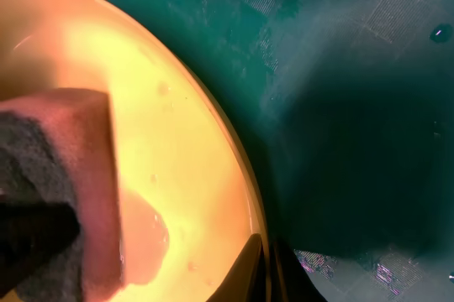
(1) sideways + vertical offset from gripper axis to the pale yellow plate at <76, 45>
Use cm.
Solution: To center the pale yellow plate at <76, 45> on the tool axis, the gripper moves 8 cm left and 6 cm up.
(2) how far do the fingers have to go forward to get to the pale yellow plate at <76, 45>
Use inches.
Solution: The approach-axis offset between the TCP and the pale yellow plate at <76, 45> is 2 in.
